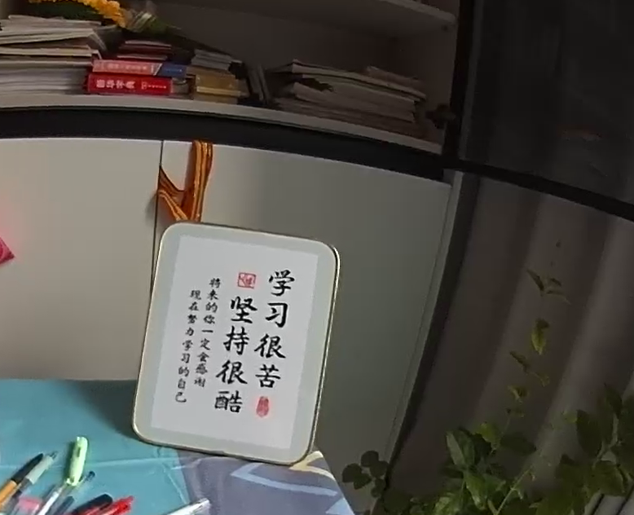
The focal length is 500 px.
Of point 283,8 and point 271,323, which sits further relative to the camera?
point 283,8

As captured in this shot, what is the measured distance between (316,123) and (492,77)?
0.345 m

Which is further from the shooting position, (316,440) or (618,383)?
(316,440)

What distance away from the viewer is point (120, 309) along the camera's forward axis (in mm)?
780

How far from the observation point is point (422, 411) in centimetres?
106.7

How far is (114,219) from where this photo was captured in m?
0.745

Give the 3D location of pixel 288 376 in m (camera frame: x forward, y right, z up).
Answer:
(0.512, -0.029, -0.124)

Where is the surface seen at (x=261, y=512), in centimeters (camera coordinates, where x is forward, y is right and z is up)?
(41.4, -4.6, -23.1)

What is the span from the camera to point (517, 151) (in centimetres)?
79.1

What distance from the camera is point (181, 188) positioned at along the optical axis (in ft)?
2.521

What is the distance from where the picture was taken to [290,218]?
846mm

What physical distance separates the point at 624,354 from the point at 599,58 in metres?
0.431

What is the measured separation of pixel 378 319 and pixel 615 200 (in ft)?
1.666

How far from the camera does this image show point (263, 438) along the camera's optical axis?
49.5 cm

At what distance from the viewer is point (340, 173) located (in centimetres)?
85.4

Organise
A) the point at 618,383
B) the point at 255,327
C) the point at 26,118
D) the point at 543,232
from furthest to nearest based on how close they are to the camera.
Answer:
the point at 543,232
the point at 26,118
the point at 618,383
the point at 255,327

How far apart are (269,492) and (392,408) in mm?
627

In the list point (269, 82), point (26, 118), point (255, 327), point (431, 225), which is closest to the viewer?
point (255, 327)

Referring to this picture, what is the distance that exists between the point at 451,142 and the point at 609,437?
0.577m

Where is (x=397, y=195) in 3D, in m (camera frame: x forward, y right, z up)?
(0.899, 0.145, 0.114)

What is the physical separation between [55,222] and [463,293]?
0.763m

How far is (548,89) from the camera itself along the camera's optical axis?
0.730 metres

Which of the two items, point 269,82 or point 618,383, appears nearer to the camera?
point 618,383
